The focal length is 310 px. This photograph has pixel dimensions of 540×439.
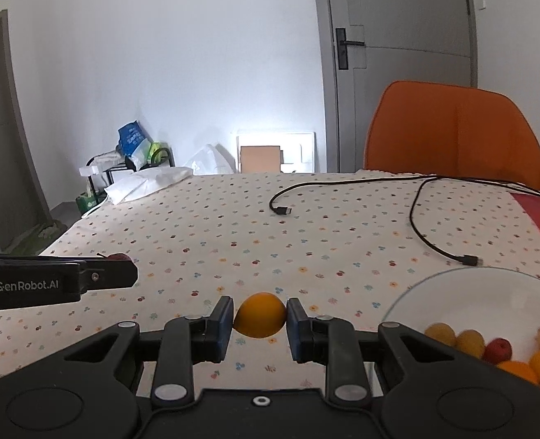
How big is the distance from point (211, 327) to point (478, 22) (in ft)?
6.067

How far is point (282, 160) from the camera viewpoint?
5.830 ft

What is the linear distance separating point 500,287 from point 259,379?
0.207 m

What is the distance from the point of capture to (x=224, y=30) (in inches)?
58.91

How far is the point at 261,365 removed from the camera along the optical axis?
8.01 inches

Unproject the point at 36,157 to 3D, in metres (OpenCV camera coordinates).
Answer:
(-2.078, -0.574, 2.124)

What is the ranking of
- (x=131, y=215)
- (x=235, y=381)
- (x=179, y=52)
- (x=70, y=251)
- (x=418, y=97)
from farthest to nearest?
1. (x=179, y=52)
2. (x=418, y=97)
3. (x=131, y=215)
4. (x=70, y=251)
5. (x=235, y=381)

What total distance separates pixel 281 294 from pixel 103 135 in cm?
222.6

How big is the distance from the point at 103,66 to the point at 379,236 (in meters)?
2.174

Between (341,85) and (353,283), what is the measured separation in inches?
58.92

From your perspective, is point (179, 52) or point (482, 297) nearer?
point (482, 297)

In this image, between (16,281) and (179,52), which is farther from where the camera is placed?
(179,52)

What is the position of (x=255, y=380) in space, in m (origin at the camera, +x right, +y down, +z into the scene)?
(-0.010, 0.111, 0.193)

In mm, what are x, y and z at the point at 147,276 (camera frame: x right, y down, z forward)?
(-133, 61, 310)

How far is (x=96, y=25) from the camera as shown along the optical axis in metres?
1.564

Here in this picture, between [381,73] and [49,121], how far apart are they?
251.8 centimetres

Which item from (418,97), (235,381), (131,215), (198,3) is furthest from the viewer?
(198,3)

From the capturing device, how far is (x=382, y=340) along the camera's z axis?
82 millimetres

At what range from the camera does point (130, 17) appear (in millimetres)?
1518

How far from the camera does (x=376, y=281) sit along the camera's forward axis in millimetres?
272

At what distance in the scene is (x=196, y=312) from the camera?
0.258 m

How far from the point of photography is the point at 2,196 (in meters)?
1.795
